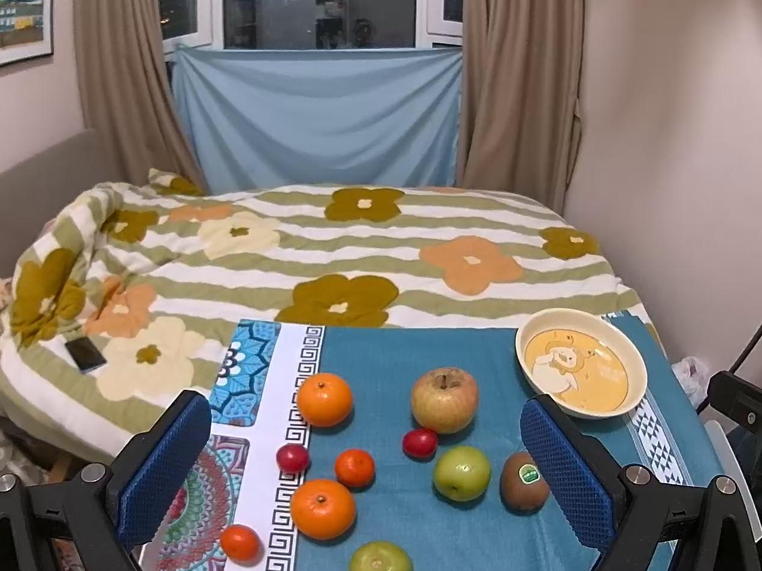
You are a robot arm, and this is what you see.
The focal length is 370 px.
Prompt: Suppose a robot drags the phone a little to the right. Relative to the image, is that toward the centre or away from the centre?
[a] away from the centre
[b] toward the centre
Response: b

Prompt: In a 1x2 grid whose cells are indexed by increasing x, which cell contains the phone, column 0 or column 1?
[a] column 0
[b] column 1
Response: a

